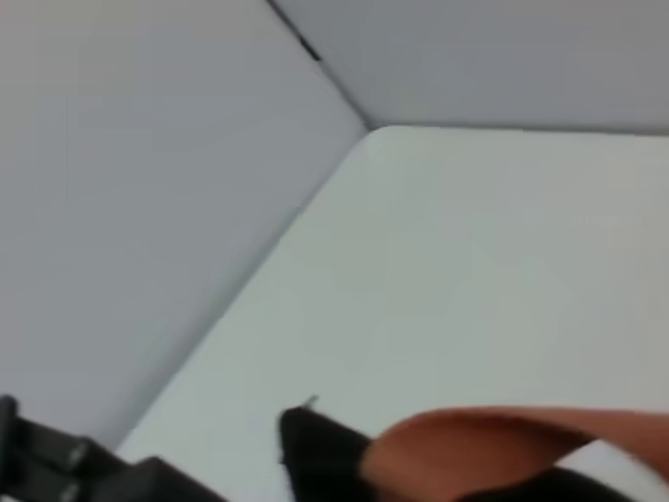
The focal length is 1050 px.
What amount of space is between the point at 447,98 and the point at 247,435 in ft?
0.765

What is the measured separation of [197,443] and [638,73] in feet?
1.013

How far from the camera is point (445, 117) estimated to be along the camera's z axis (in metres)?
0.659

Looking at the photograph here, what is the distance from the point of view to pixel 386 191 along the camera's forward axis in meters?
0.656

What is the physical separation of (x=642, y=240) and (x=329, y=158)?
30.5 centimetres

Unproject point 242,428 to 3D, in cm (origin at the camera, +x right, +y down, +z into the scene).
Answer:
(-5.1, 9.9, 58.0)

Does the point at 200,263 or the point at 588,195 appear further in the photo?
the point at 200,263

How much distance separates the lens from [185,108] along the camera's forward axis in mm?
672

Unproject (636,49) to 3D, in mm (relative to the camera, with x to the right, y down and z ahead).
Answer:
(138, -92, 491)

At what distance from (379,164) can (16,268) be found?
0.237 m

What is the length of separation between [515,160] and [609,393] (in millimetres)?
193

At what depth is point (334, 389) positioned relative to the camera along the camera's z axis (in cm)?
55.1

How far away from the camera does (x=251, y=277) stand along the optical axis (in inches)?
28.35

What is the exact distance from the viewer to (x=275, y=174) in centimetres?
72.0

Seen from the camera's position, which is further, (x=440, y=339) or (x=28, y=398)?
(x=28, y=398)

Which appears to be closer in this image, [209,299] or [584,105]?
[584,105]

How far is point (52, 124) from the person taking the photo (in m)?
0.625

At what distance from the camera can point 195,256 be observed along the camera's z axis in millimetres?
696

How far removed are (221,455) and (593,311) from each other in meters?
0.223

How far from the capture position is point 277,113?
0.712 metres

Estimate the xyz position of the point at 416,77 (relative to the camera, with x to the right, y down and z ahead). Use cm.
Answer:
(4.9, -10.5, 64.1)
